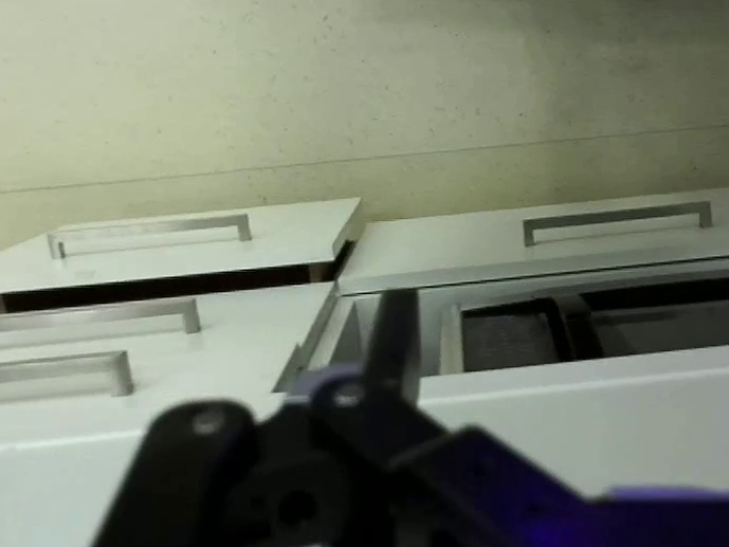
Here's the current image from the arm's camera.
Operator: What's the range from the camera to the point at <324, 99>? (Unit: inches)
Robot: 51.3 inches
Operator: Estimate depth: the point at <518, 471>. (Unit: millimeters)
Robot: 91 millimeters
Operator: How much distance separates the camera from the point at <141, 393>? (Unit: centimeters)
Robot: 63.2 centimeters
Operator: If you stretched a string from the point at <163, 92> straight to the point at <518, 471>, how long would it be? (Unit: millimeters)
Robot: 1320 millimeters
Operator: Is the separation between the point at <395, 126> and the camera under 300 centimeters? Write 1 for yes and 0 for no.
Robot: 1
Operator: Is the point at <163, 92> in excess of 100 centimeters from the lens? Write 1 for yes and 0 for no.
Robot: 1
